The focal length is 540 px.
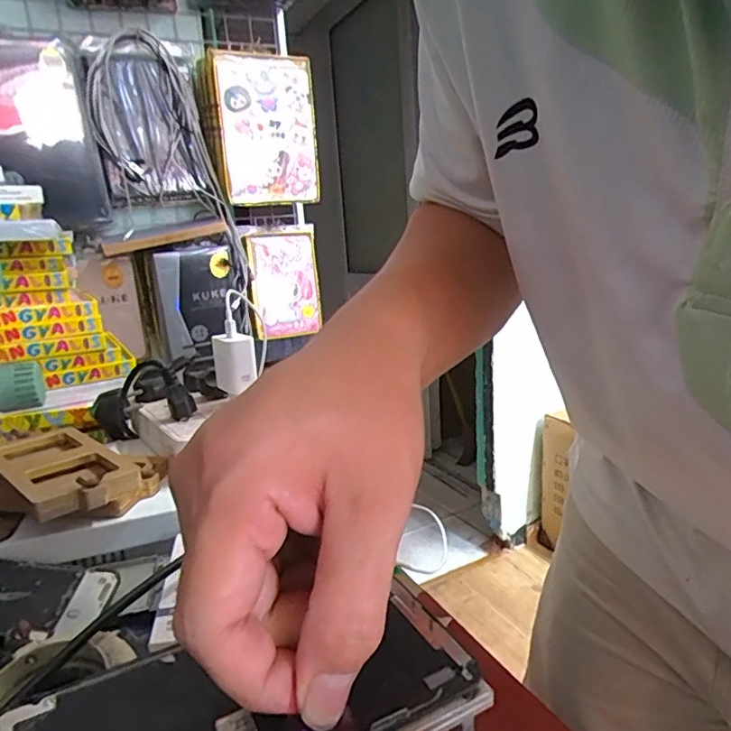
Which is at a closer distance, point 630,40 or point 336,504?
point 336,504

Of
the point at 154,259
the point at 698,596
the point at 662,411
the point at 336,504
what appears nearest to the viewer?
the point at 336,504

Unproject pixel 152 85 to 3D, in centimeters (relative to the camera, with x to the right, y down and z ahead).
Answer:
(-39.3, -51.6, 100.2)

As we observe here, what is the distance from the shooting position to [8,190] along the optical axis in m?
0.62

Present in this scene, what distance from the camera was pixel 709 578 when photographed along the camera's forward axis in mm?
369

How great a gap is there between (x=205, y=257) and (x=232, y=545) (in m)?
1.26

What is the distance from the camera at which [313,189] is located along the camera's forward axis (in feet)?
3.69

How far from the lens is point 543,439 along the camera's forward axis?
5.591 ft

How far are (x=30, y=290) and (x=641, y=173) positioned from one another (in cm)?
62.6

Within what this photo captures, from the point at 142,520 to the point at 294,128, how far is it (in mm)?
876

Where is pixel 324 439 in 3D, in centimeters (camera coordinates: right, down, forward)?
(-1.3, 2.4, 17.2)

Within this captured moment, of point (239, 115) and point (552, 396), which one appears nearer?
point (239, 115)

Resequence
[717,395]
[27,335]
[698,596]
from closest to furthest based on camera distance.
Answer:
[717,395], [698,596], [27,335]

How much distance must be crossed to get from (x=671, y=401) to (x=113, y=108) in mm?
1055

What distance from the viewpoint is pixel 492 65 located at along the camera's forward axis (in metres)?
0.25

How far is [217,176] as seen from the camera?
1.06m

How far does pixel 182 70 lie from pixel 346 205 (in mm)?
1874

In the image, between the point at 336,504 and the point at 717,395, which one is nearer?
the point at 336,504

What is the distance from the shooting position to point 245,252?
44.13 inches

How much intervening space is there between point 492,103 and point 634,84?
0.07 m

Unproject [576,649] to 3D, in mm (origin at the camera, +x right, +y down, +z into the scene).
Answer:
(183, 246, 471)

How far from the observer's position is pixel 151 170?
1032 mm

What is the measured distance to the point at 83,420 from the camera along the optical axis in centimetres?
63.1
